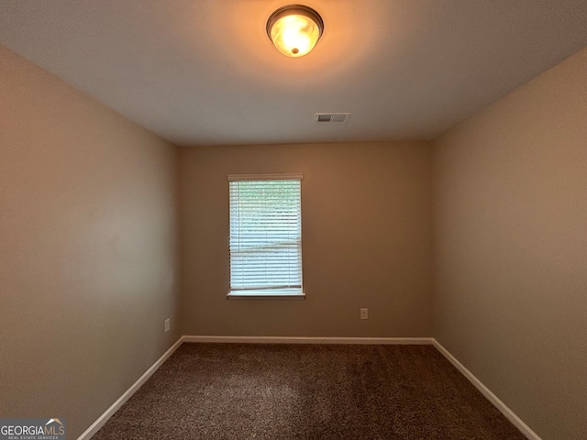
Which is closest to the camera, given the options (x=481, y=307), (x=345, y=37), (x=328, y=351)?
(x=345, y=37)

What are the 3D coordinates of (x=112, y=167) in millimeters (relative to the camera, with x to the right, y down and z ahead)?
(-1453, -423, 2035)

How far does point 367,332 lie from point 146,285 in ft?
8.26

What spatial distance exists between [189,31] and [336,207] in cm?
226

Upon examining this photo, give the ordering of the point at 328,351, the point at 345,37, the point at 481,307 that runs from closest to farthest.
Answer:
the point at 345,37
the point at 481,307
the point at 328,351

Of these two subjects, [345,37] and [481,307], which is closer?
[345,37]

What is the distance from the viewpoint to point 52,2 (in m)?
1.03

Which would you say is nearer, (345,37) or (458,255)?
(345,37)

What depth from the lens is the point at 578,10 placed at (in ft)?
3.65

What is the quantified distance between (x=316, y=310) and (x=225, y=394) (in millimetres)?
1327

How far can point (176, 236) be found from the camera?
10.1 feet

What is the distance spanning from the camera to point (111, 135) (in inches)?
80.0

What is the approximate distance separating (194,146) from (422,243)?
3.02 m

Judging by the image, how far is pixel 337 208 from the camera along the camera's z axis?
3082 millimetres

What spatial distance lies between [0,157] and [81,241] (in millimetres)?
648

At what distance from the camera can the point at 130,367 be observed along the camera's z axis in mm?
2219

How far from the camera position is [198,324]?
3184 mm

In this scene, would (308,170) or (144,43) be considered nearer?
(144,43)

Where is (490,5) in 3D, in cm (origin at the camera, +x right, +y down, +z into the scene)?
(84, -92, 108)

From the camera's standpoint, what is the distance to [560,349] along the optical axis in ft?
4.99

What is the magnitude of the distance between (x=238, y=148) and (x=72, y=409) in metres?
2.69

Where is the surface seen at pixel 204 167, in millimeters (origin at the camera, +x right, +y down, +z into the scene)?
(-1103, -657, 3162)

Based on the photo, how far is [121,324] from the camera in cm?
211
